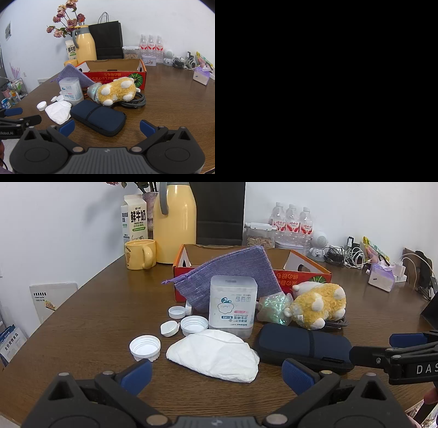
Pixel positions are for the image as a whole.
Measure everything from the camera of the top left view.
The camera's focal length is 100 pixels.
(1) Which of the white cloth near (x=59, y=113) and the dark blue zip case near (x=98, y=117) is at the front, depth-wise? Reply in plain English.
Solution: The dark blue zip case, I think.
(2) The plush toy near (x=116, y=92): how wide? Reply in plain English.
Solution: I'd estimate 58 millimeters.
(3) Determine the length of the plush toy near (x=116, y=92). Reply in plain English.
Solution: It measures roughly 101 millimeters.
